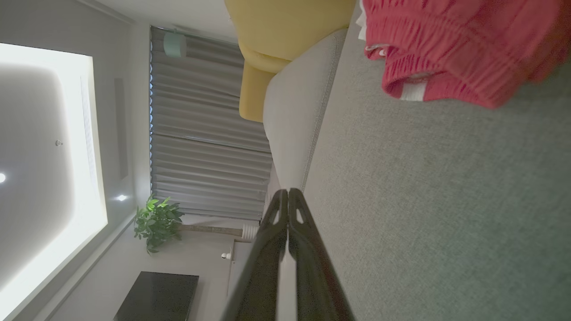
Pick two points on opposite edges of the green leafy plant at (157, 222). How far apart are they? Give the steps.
Real span ≈ 79.6 cm
Edges: (156, 252), (159, 201)
Apparent span = √((159 − 156)² + (252 − 201)²) = 51 px
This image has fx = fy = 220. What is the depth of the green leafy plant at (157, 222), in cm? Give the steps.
Depth = focal length × real span ÷ apparent span = 220 × 79.6 ÷ 51 = 343.4 cm
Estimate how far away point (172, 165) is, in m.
3.806
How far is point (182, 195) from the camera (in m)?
4.040
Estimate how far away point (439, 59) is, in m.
0.097
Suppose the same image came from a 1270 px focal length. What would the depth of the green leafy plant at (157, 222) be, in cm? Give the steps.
Depth = focal length × real span ÷ apparent span = 1270 × 79.6 ÷ 51 = 1982.2 cm
